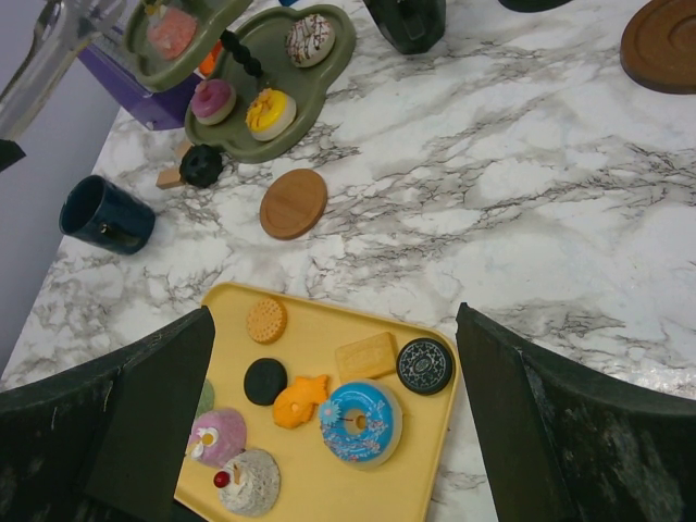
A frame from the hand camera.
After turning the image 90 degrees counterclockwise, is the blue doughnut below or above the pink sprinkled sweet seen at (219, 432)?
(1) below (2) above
(2) above
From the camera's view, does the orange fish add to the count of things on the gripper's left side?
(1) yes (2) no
(1) yes
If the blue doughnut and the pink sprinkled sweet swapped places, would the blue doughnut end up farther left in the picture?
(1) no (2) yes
(2) yes
